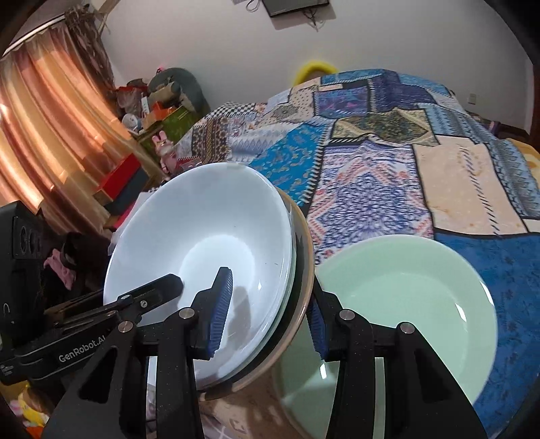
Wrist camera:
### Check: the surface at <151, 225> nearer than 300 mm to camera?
Yep

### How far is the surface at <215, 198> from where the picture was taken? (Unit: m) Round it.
0.15 m

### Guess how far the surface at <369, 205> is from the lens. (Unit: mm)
219 mm

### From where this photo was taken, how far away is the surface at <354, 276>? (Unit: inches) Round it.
6 in

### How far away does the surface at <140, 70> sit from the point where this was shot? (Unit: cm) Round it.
123 cm

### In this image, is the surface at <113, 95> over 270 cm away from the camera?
Nope

